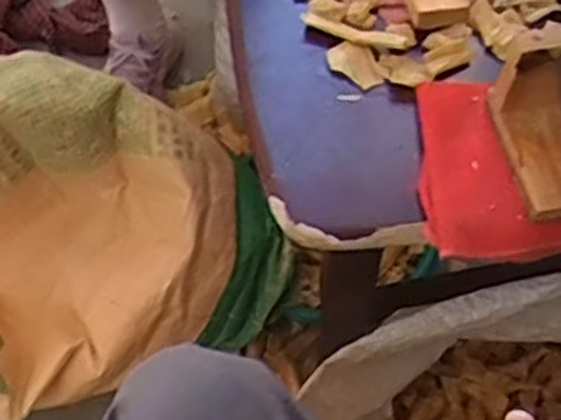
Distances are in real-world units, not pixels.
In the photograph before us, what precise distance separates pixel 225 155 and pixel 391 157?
0.297 m

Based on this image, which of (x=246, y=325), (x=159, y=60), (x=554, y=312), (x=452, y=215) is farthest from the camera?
(x=159, y=60)

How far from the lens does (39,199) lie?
2.854 feet

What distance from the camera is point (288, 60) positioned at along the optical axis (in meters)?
0.673

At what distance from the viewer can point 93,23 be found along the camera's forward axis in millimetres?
1218

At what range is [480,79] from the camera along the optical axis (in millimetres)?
652

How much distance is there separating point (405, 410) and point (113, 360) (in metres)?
0.295

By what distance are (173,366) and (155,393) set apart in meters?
0.026

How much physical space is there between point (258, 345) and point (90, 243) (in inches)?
9.43

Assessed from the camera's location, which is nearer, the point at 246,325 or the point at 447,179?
the point at 447,179

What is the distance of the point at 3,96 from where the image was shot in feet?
2.357

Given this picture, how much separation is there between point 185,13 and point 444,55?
27.02 inches

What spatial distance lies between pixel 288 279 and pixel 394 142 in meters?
0.328

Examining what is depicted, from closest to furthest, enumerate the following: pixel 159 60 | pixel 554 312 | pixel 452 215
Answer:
pixel 452 215 → pixel 554 312 → pixel 159 60

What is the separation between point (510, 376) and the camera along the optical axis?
0.869 metres

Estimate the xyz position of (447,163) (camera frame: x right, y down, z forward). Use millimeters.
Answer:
(120, -34, 592)

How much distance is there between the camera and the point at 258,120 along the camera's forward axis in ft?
2.015

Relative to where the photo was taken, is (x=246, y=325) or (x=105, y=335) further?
(x=246, y=325)

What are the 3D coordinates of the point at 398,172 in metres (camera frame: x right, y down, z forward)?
(0.085, -0.027, 0.592)

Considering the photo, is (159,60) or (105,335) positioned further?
(159,60)

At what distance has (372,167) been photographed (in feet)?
1.952

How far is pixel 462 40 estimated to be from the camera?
2.125ft

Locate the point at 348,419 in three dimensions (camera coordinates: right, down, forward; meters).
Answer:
(0.059, 0.182, 0.717)
